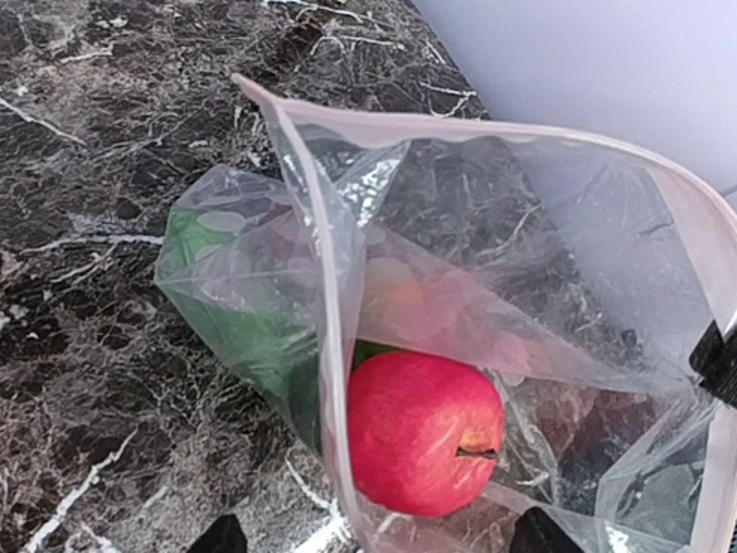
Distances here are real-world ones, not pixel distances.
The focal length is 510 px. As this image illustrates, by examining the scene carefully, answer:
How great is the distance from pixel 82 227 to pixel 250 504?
19.4 centimetres

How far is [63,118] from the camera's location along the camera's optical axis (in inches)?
11.41

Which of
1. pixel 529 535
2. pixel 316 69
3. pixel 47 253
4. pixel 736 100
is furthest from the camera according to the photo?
pixel 736 100

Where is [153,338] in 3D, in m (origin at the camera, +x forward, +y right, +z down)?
(0.283, -0.127, 0.037)

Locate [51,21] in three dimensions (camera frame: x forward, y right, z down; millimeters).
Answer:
(303, -240, -191)

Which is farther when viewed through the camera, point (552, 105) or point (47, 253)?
point (552, 105)

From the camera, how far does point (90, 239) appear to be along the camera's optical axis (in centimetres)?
27.9

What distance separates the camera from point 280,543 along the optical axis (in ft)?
0.92

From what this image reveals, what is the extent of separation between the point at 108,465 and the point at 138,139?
0.21 meters

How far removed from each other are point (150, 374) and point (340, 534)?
158 mm

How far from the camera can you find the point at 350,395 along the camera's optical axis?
0.21 m

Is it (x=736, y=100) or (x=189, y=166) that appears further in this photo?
(x=736, y=100)

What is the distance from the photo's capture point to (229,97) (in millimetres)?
386

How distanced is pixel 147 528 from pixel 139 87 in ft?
0.98

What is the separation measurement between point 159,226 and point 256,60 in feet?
0.65

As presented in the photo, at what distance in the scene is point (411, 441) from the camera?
0.624 ft

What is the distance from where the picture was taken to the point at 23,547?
0.635ft

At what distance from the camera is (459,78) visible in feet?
2.11

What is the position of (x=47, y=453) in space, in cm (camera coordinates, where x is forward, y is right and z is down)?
(22.1, -16.8, 9.3)

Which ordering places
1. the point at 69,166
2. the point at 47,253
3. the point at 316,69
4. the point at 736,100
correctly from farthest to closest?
the point at 736,100
the point at 316,69
the point at 69,166
the point at 47,253

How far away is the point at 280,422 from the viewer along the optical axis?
31.5 centimetres

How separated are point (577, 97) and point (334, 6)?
1.144 feet

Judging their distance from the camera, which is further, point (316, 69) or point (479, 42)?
point (479, 42)
